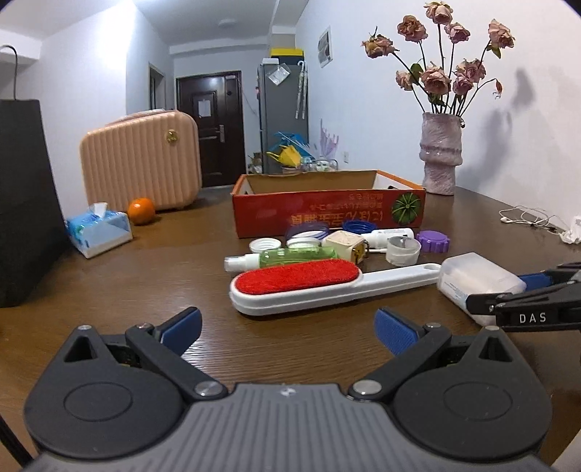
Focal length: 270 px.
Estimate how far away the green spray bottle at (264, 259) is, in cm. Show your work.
Actual size: about 12.7 cm
Endpoints: (224, 265), (334, 249)
Size in the image = sqrt((334 - 224)^2 + (265 - 249)^2) = 111 px
Distance from the camera = focal length * actual size / size in the image = 270 * 12.7 / 111 = 30.9 cm
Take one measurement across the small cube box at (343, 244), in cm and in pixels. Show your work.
Actual size: about 5.6 cm
Endpoints: (326, 237), (366, 253)
Size in the image = sqrt((366 - 326)^2 + (253 - 237)^2) = 43 px
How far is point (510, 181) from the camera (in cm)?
60.4
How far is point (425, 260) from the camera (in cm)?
32.9
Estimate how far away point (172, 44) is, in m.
3.296
